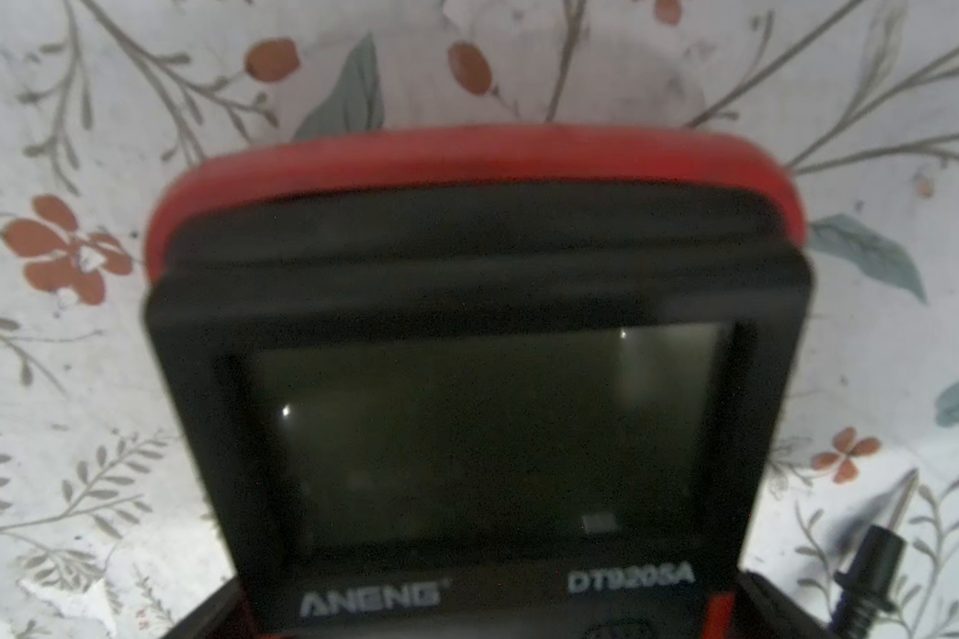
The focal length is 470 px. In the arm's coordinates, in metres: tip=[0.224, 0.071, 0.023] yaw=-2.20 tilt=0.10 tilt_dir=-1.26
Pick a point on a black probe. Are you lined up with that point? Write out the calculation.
Black probe: pixel (874, 566)
Spot straight below the gripper: (505, 598)
Error right in the picture ≈ 0.090 m
Error up in the picture ≈ -0.008 m (measured parallel to the ground, though from here the point appears above the landing spot)
Picture right, in the arm's axes = (cos(yaw), sin(yaw)) = (cos(-2.20), sin(-2.20)) = (-0.589, -0.808)
Picture up, in the arm's axes = (-sin(yaw), cos(yaw)) = (0.808, -0.589)
Move = error right · picture right + error up · picture up = 0.090 · (-0.589, -0.808) + (-0.008) · (0.808, -0.589) = (-0.059, -0.068) m
Goal = tip + move = (0.224, 0.071) + (-0.059, -0.068) = (0.165, 0.003) m
Distance to move = √((-0.059)² + (-0.068)²) = 0.090 m
Lined up (within 0.02 m)? 0.090 ≥ 0.02, so no
